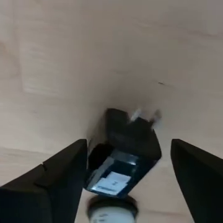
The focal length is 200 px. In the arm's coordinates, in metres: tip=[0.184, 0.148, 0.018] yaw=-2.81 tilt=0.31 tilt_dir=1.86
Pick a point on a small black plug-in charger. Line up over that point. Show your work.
Small black plug-in charger: at (124, 152)
Where the gripper would land: (128, 146)
Gap right in the picture: about -0.003 m
Gap up in the picture: about 0.009 m (as if seen from straight overhead; perspective puts the point's pixel below the landing spot)
Picture right, in the arm's axes = (cos(yaw), sin(yaw)) = (cos(-2.81), sin(-2.81)) = (-0.946, -0.326)
Picture up, in the arm's axes = (-sin(yaw), cos(yaw)) = (0.326, -0.946)
Move = gap right * picture right + gap up * picture up = -0.003 * (-0.946, -0.326) + 0.009 * (0.326, -0.946) = (0.006, -0.008) m
New position = tip + move = (0.184, 0.148) + (0.006, -0.008) = (0.190, 0.140) m
Distance to move = sqrt(0.006^2 + (-0.008)^2) = 0.010 m
Lined up to begin with (within 0.02 m)? 0.010 < 0.02, so yes
